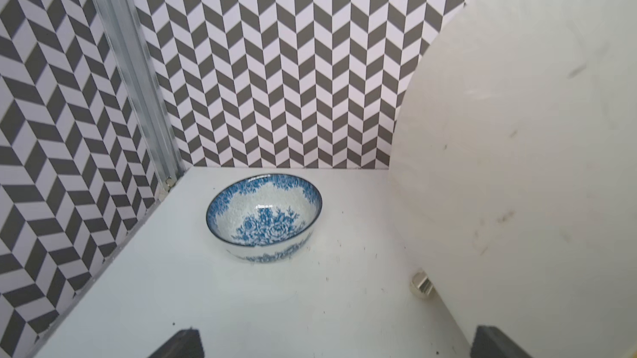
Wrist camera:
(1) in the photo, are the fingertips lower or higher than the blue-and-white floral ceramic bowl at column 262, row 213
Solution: lower
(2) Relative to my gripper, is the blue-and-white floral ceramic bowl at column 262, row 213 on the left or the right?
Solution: left
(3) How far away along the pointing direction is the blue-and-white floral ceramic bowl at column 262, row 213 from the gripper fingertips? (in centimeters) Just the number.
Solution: 22.8
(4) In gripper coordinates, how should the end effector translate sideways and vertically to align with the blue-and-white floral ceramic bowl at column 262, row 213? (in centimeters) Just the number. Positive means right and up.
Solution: [-7.0, -11.5]
